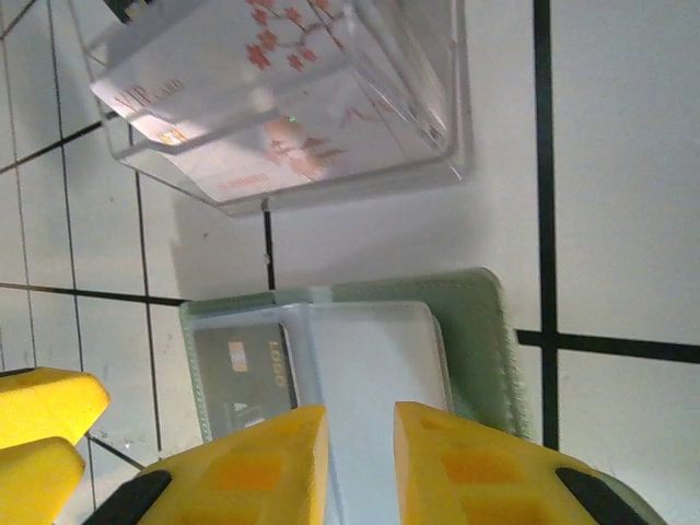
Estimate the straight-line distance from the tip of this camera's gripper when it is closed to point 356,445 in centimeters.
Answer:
4.5

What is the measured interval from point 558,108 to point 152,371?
224mm

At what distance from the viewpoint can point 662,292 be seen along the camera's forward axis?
9.0 cm

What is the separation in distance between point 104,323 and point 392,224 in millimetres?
217

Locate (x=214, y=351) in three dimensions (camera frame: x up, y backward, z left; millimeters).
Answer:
(-33, -170, 53)

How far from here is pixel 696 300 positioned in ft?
0.285

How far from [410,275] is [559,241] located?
0.137ft

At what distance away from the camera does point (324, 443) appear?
0.089 metres

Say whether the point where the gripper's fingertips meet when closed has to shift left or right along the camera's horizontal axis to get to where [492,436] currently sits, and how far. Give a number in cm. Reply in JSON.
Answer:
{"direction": "right", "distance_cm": 2.2}

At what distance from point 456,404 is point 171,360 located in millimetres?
159

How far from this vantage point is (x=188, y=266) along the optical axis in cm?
20.1

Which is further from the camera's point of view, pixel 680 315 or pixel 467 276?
pixel 467 276

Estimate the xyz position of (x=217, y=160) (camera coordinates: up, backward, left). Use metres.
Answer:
(0.035, -0.142, 0.044)

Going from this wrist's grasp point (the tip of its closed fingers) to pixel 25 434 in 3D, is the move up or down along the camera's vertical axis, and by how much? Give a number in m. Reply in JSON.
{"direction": "down", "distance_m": 0.028}

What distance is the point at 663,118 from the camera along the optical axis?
0.088m

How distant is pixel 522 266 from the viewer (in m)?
0.108

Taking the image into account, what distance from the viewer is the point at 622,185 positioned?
0.093 m

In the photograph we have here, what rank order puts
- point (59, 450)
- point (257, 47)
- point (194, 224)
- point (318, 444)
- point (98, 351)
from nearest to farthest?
1. point (318, 444)
2. point (257, 47)
3. point (59, 450)
4. point (194, 224)
5. point (98, 351)

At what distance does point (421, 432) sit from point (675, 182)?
7.2 cm

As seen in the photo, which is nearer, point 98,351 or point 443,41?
point 443,41

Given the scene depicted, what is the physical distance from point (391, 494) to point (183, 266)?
0.451 ft

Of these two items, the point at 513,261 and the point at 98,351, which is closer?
the point at 513,261

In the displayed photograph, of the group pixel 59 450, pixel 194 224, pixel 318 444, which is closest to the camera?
pixel 318 444

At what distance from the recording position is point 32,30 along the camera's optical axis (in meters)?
0.300

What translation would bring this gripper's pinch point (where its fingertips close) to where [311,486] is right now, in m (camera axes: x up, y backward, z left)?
(-0.001, 0.023, 0.008)

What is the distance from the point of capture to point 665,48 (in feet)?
0.285

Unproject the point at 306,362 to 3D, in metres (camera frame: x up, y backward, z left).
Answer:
(-0.030, -0.135, 0.013)
